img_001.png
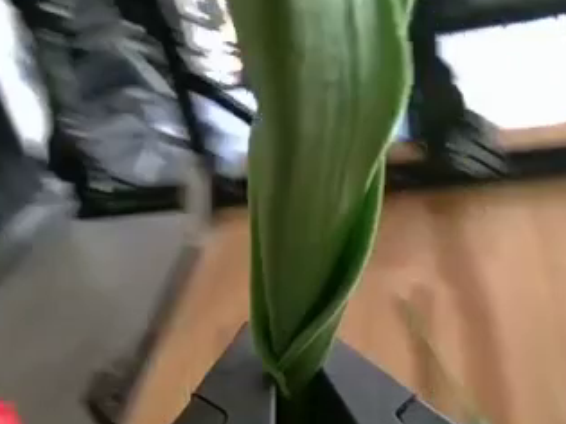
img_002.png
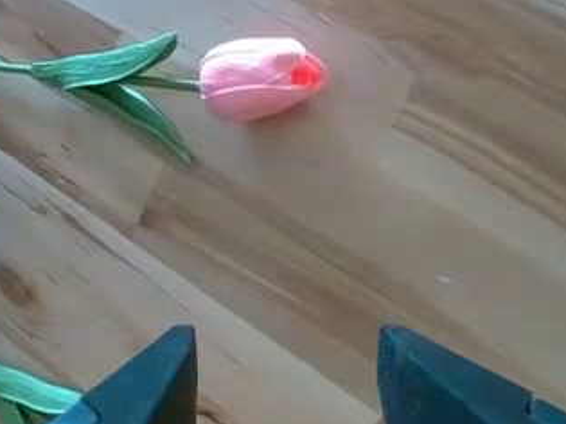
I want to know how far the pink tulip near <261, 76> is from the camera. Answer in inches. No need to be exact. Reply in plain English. Roughly 9 in.
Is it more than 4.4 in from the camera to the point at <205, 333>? Yes.
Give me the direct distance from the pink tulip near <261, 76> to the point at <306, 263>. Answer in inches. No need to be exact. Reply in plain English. Somewhere around 3 in.
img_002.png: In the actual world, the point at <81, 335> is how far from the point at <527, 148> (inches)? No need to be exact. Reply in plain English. About 9 in, straight-line.
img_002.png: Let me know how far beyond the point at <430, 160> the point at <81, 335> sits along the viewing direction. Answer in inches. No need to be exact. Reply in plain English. Roughly 3 in farther from the camera.
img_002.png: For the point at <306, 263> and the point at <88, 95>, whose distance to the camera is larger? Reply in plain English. Looks like the point at <88, 95>.
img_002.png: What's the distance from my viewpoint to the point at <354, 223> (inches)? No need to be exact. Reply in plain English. Somewhere near 10 in.
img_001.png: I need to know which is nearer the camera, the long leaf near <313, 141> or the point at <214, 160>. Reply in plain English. The long leaf near <313, 141>.
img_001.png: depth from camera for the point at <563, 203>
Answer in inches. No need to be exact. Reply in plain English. 32 in or so.
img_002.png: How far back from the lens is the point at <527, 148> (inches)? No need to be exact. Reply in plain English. Around 9 in.
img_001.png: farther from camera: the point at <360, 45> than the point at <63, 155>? No.
